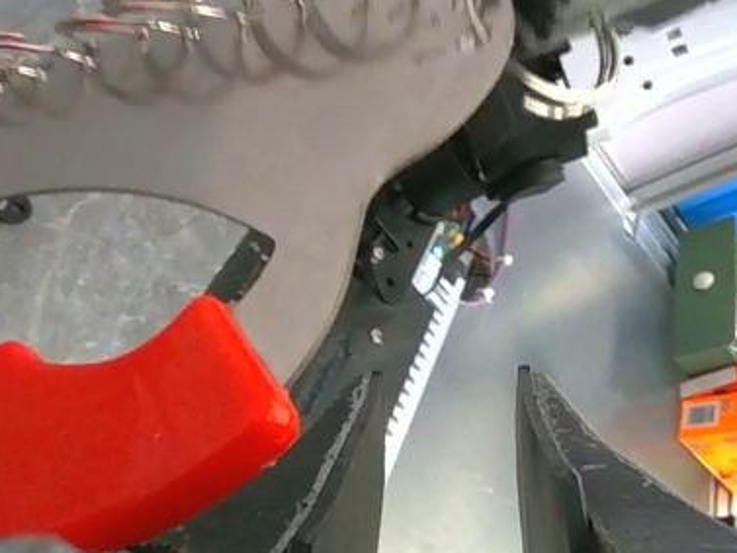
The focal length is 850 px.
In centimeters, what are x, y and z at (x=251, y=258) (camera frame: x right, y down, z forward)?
(-6.5, -1.0, 48.9)

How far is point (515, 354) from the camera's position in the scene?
2.099 feet

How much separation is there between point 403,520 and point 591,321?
0.322 meters

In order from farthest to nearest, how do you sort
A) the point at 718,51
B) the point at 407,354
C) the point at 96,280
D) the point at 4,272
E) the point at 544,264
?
the point at 544,264
the point at 407,354
the point at 718,51
the point at 96,280
the point at 4,272

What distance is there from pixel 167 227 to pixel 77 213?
49 millimetres

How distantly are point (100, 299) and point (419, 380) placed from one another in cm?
21.6

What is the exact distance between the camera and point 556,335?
69.0cm

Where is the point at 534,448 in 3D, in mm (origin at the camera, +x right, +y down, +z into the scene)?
(22, 23, 109)

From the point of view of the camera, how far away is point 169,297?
438 millimetres

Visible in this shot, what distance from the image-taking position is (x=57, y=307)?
1.292ft

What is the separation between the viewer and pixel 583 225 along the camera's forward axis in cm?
79.0

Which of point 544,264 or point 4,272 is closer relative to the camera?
point 4,272

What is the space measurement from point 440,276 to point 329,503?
51.5 centimetres

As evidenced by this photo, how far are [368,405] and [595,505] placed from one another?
0.046 metres

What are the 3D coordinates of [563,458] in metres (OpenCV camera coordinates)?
(0.023, 0.021, 0.098)

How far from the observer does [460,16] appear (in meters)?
0.103

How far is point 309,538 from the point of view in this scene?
0.077 metres

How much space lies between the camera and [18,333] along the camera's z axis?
0.377 m

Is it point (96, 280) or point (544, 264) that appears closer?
point (96, 280)

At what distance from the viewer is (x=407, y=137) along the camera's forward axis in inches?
3.97

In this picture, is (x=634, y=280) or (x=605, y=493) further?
(x=634, y=280)

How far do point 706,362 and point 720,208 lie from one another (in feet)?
0.688

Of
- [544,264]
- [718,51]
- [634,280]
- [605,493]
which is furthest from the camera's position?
[634,280]
